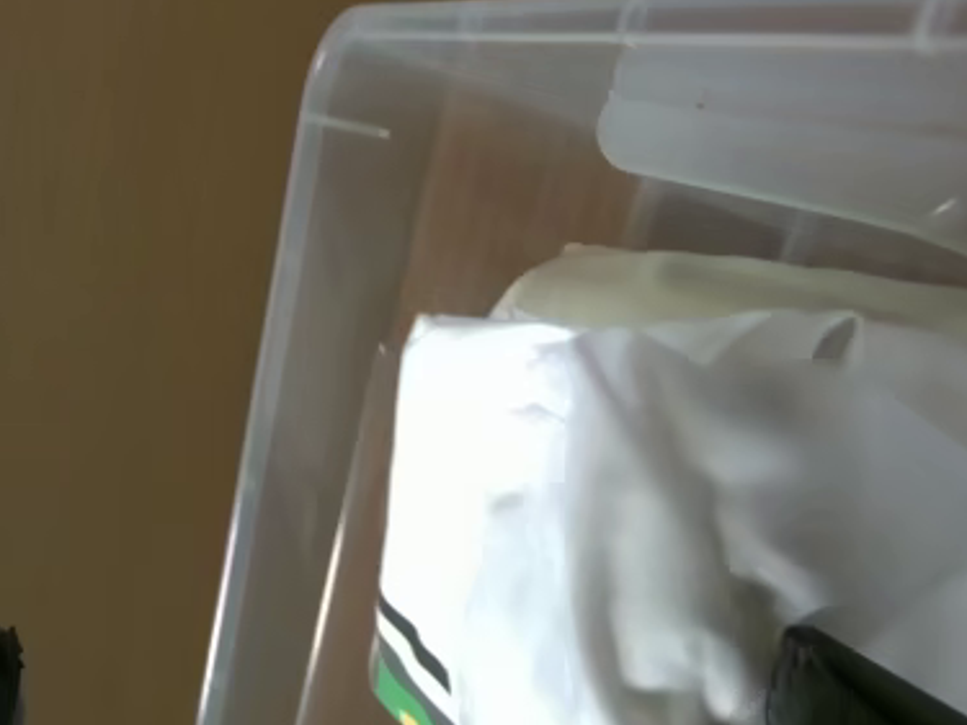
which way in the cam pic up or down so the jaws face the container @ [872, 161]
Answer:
up
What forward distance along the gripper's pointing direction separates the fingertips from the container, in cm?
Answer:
9.8
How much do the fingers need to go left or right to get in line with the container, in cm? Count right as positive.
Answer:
9.5
